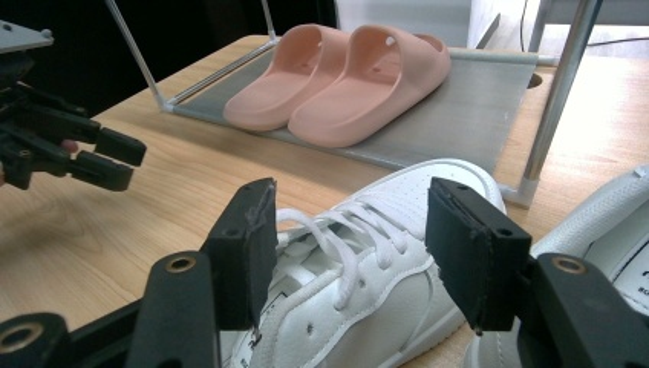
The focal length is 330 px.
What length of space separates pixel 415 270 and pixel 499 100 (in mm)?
297

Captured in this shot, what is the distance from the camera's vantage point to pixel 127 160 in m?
0.307

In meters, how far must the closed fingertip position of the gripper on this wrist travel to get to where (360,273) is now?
0.037

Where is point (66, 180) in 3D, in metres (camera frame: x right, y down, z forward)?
(-0.306, -0.004, 0.393)

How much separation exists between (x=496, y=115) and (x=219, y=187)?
0.975 feet

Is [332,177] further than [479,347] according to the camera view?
Yes

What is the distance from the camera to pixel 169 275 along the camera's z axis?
63mm

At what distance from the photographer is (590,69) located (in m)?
0.389

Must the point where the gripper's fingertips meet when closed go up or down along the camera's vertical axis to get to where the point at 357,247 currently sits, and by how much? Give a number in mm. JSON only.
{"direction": "down", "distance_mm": 25}

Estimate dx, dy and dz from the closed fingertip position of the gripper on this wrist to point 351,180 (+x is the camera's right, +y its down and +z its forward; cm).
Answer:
(1.7, -0.9, 20.1)

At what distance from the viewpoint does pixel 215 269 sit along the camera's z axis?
7.1 centimetres

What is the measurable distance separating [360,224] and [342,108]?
20.0 cm

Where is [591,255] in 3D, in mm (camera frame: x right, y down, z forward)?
(135, 36, 166)

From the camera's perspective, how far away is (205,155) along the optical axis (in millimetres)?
385

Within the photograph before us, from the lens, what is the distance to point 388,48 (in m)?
0.427

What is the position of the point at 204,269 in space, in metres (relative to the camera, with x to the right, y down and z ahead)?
(-0.023, 0.017, 0.065)

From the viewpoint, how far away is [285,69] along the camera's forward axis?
1.463ft

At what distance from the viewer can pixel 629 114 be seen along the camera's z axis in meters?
0.320

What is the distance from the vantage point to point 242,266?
71mm

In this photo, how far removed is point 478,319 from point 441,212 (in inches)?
1.09

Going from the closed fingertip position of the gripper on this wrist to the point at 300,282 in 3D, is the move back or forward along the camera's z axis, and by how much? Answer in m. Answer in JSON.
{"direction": "forward", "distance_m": 0.039}

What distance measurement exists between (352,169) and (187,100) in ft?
1.047

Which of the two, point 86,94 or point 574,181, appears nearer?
point 574,181

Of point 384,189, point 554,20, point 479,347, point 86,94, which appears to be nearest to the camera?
point 479,347

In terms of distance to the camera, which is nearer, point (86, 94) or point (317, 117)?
point (317, 117)

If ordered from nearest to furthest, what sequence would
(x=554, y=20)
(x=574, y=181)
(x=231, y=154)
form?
(x=574, y=181)
(x=231, y=154)
(x=554, y=20)

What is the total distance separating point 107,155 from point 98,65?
97.8cm
